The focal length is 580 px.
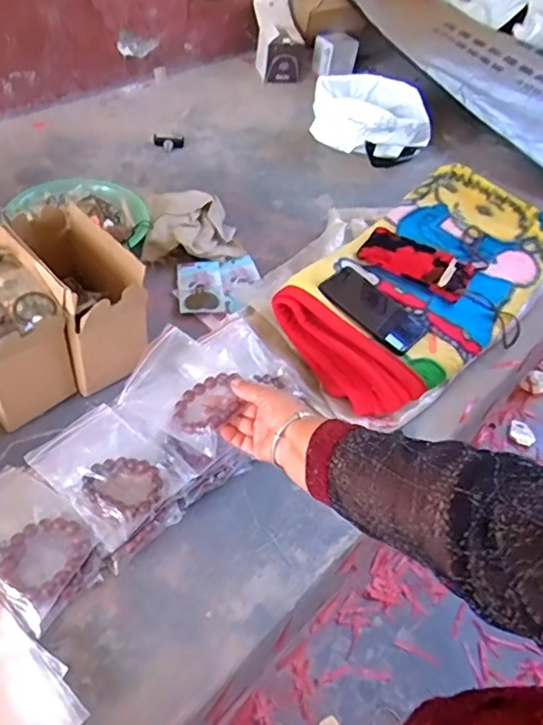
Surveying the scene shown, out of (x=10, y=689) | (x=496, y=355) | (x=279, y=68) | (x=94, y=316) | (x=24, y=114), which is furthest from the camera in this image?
(x=279, y=68)

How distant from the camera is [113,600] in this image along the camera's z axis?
0.645 m

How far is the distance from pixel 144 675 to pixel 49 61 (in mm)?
1309

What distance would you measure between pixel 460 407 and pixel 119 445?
1.733ft

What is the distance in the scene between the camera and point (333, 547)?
72.5 cm

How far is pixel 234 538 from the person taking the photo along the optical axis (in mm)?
720

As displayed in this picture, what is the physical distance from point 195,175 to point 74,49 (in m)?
0.468

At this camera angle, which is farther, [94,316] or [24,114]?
[24,114]

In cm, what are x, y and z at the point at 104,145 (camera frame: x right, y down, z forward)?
(-37.9, -49.2, 128.1)

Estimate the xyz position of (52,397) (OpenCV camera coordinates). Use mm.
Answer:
(-301, 47, 792)

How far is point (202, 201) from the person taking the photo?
1.079m

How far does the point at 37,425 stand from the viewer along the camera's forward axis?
30.69 inches

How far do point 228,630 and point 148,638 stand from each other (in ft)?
0.278

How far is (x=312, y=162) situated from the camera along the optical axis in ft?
4.490

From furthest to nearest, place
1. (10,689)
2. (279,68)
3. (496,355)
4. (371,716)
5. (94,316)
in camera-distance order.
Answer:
1. (279,68)
2. (496,355)
3. (371,716)
4. (94,316)
5. (10,689)

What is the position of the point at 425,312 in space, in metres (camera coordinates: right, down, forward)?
(0.237, -0.077, 0.902)

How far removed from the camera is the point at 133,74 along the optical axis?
5.007 ft

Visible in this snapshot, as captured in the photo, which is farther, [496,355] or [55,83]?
[55,83]

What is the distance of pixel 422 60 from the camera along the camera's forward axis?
147.6cm

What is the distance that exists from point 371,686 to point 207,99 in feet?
4.408

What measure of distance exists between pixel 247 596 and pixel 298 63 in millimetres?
1486

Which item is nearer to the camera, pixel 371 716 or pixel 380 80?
pixel 371 716

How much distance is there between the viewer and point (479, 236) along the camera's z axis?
3.369ft
